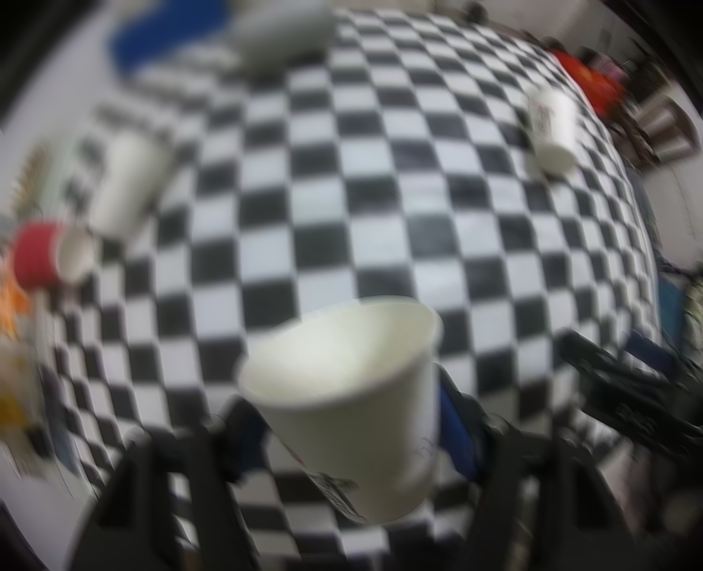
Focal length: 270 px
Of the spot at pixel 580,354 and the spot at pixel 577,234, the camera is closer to the spot at pixel 580,354.
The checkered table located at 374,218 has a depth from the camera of 8.4 inches.
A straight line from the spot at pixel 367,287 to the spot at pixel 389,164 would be 4.5 inches long.
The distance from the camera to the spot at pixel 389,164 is 8.7 inches.
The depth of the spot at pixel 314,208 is 8.3 inches.
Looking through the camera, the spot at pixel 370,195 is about 8.5 inches away.
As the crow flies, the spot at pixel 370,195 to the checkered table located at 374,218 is 0.9 inches.
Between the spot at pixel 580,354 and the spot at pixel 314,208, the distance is 9.8 inches.
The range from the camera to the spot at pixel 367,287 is 8.1 inches.
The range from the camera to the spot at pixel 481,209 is 8.7 inches.
